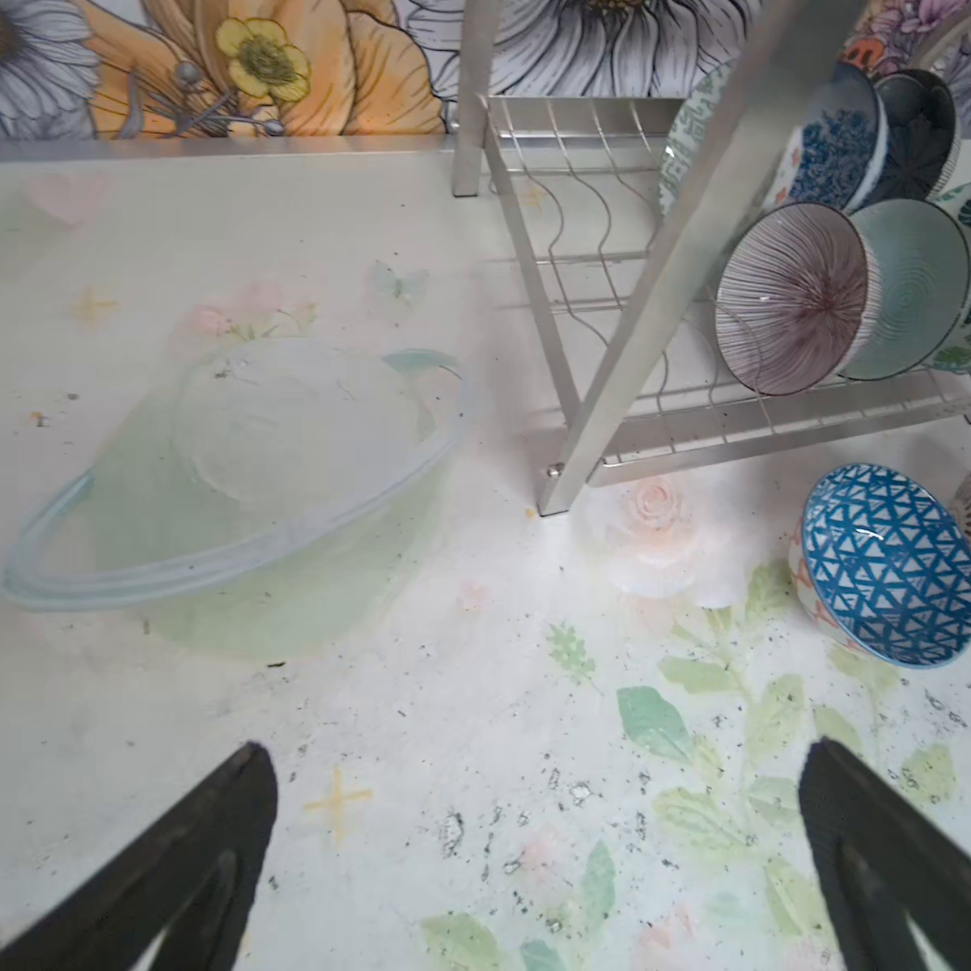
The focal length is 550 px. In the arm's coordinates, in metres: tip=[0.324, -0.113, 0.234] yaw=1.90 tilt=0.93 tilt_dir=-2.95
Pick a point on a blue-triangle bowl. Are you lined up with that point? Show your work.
Blue-triangle bowl: at (888, 572)
Spot straight below the gripper: (464, 764)
Gap right in the image ≈ 0.277 m
Gap up in the image ≈ 0.104 m
Image right, in the arm's axes = (cos(yaw), sin(yaw)) = (cos(1.90), sin(1.90)) = (-0.323, 0.946)
Image up, in the arm's axes = (-sin(yaw), cos(yaw)) = (-0.946, -0.323)
Move = gap right × image right + gap up × image up = 0.277 × (-0.323, 0.946) + 0.104 × (-0.946, -0.323) = (-0.188, 0.228) m
New position = tip + move = (0.324, -0.113) + (-0.188, 0.228) = (0.136, 0.115) m
Length of the move = √((-0.188)² + 0.228²) = 0.296 m
Lined up (within 0.02 m)? 0.296 ≥ 0.02, so no
